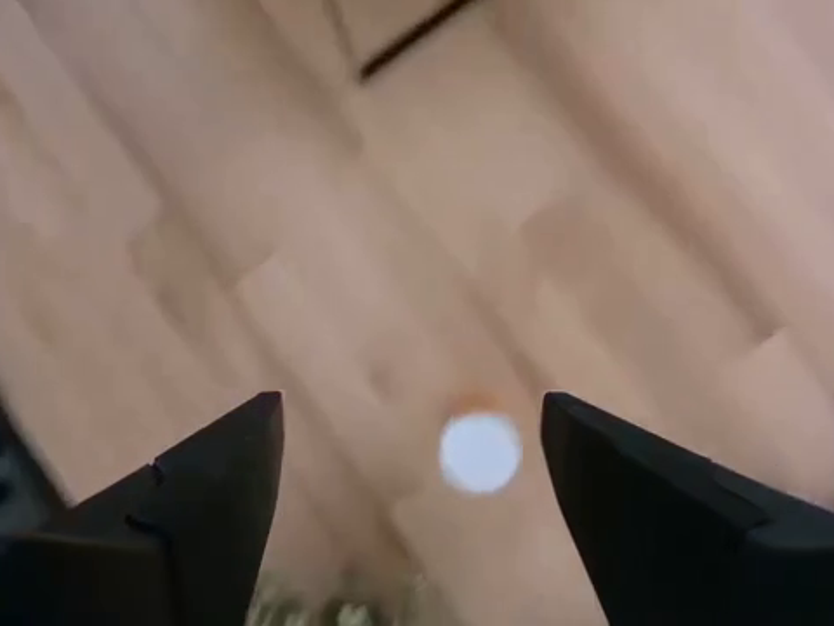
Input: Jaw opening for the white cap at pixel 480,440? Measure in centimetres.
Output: 4.4 centimeters
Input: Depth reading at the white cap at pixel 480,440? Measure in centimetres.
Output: 31.7 centimeters
